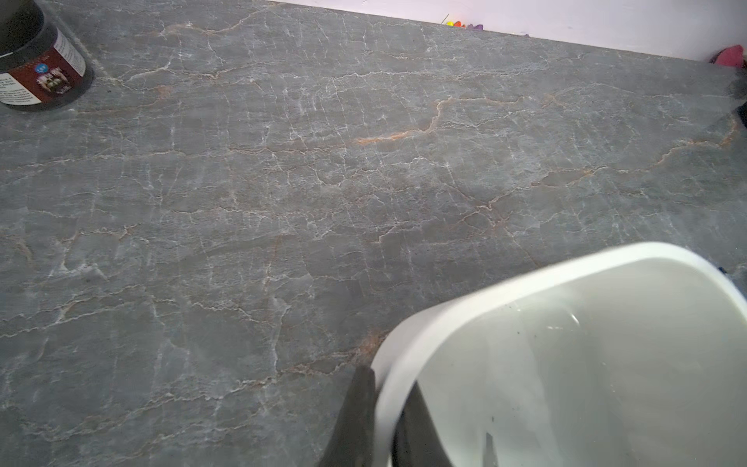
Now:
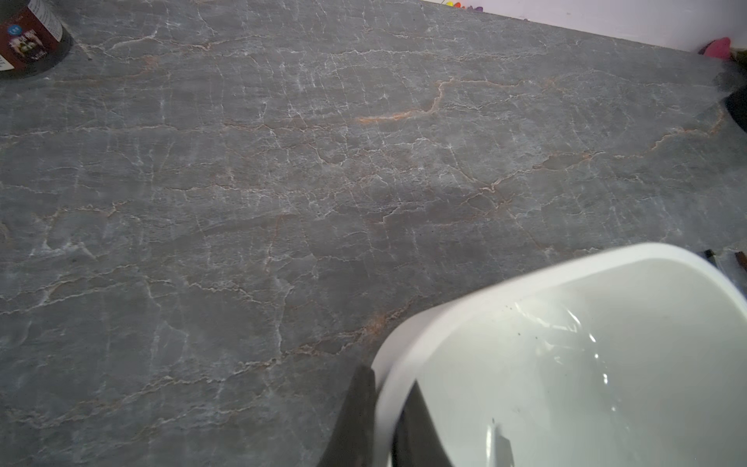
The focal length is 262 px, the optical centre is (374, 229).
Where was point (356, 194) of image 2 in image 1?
[353, 214]
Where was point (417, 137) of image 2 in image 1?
[414, 156]
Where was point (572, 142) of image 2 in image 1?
[573, 157]
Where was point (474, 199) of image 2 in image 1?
[471, 217]
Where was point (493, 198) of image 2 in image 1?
[490, 216]
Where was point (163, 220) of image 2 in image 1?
[170, 242]
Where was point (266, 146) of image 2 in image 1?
[268, 168]
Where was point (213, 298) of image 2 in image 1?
[214, 317]
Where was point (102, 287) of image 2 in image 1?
[112, 306]
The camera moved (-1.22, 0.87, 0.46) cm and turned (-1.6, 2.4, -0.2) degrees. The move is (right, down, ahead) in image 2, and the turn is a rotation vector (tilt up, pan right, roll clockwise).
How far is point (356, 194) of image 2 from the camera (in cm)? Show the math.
In image 1: (353, 214)
Lens distortion: small
Corrected for the turn = (353, 214) rotated by (1.6, -2.4, 0.2) degrees = (342, 206)
Shift in x = 342 - 356 = -14 px
Pixels from centre = 342 - 374 = -32 px
Depth = (focal length * move right - pixels from centre * move ahead) / shift = (262 * (-1.22) - (-32) * 0.46) / (-14) = (-319.64 - (-14.72)) / (-14) = -304.92 / (-14) = 21.8 cm
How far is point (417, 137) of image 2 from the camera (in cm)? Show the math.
In image 1: (414, 156)
Lens distortion: small
Corrected for the turn = (414, 156) rotated by (1.6, -2.4, 0.2) degrees = (403, 149)
Shift in x = 403 - 417 = -14 px
Pixels from centre = 403 - 374 = 29 px
Depth = (focal length * move right - pixels from centre * move ahead) / shift = (262 * (-1.22) - 29 * 0.46) / (-14) = (-319.64 - 13.34) / (-14) = -332.98 / (-14) = 23.8 cm
